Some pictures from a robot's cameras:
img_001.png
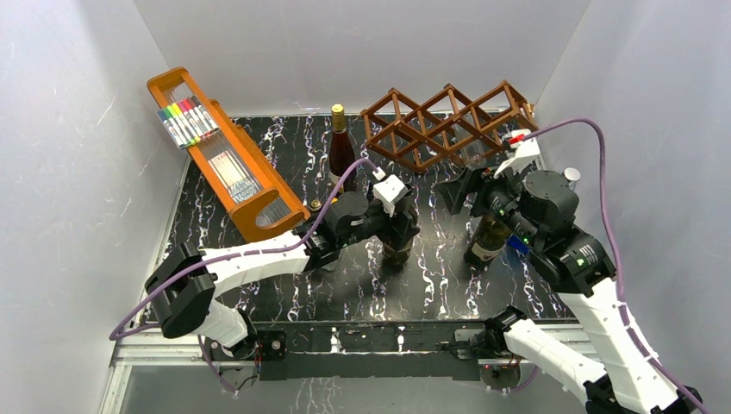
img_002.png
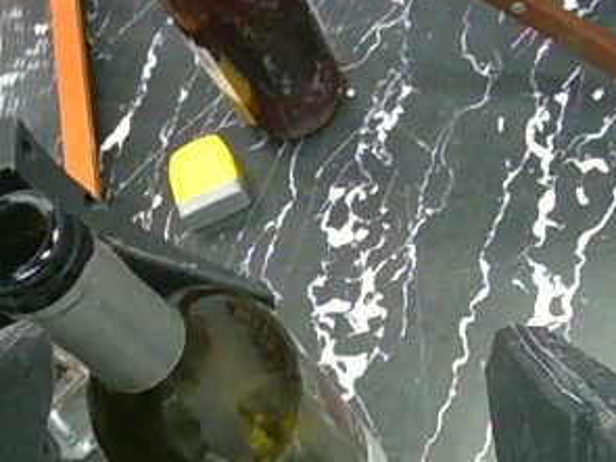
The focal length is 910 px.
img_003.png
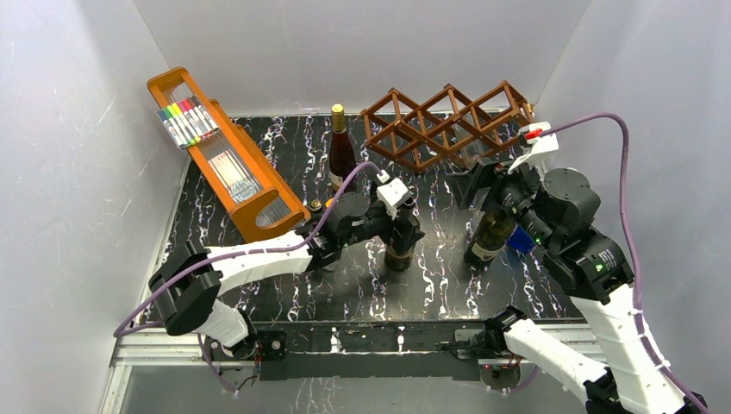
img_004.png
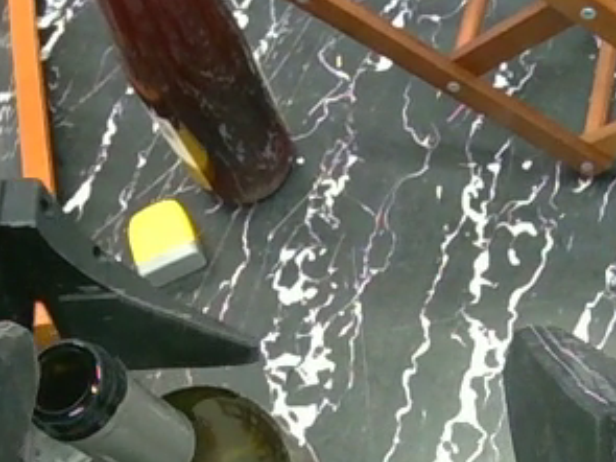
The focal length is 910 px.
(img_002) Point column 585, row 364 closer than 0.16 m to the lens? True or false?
true
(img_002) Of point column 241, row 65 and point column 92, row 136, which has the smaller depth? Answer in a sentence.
Point column 241, row 65 is the nearer one.
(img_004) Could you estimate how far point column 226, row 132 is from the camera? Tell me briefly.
About 0.566 m from the camera.
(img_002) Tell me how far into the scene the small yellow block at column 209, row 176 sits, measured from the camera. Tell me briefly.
Maybe 0.573 m.
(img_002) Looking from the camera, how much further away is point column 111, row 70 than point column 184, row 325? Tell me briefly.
About 0.390 m further away.
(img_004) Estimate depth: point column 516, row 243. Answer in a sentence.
The camera is 0.566 m from point column 516, row 243.
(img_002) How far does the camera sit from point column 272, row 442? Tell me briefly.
Around 0.284 m.
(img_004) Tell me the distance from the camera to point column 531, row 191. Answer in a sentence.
It's roughly 0.580 m from the lens.
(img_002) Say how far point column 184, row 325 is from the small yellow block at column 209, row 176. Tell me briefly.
Around 0.301 m.
